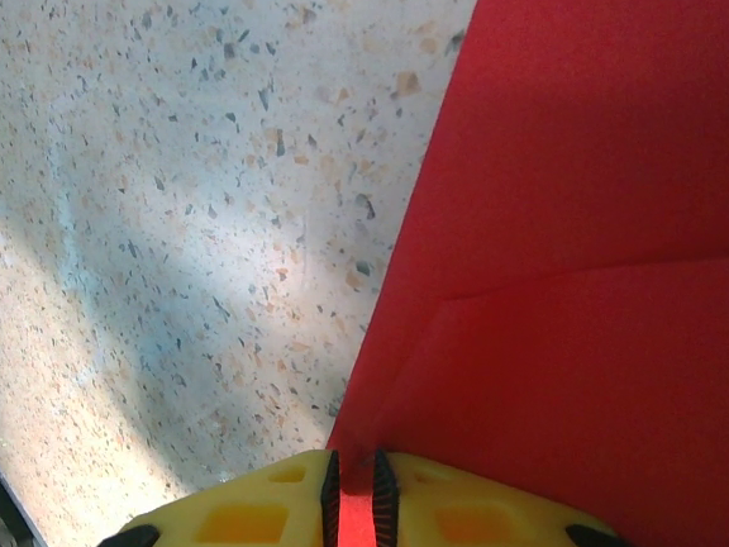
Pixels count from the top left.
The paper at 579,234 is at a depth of 60 mm.
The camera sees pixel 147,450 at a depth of 163 mm.
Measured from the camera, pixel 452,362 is 74 mm away.
